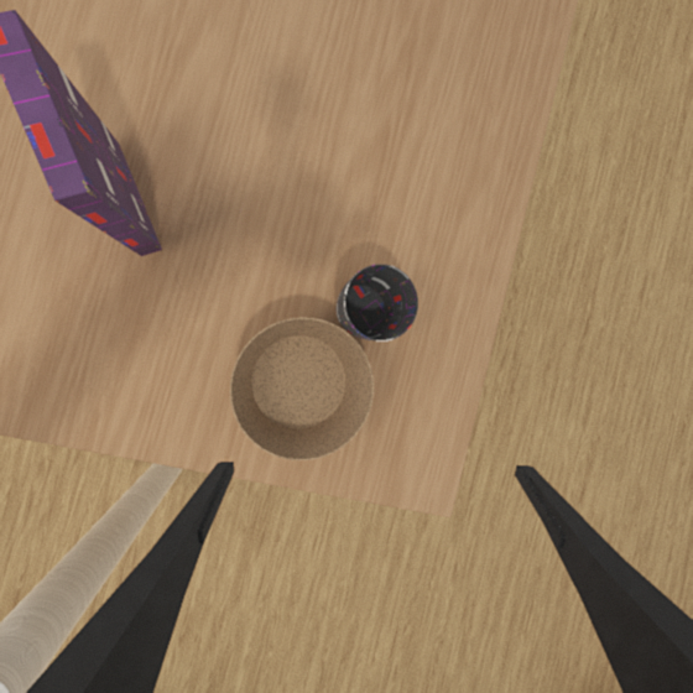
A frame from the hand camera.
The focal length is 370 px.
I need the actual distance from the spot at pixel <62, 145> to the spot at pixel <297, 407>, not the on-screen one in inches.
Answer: 14 in
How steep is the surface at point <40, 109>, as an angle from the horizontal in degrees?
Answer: 0 deg
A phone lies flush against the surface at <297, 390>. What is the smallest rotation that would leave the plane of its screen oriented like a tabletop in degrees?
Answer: 0 deg
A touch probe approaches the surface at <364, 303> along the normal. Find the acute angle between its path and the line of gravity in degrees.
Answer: 0 deg
